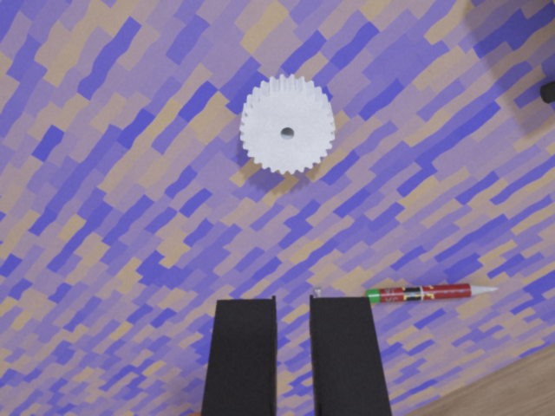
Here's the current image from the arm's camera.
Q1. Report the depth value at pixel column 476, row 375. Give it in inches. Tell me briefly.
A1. About 16.5 inches from the camera.

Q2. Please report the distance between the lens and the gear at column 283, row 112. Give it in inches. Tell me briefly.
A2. The gear at column 283, row 112 sits about 9.5 inches away.

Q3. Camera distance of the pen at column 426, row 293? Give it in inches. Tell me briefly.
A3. The depth is 13.4 inches.

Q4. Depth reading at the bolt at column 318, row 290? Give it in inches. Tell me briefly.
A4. The depth is 13.6 inches.

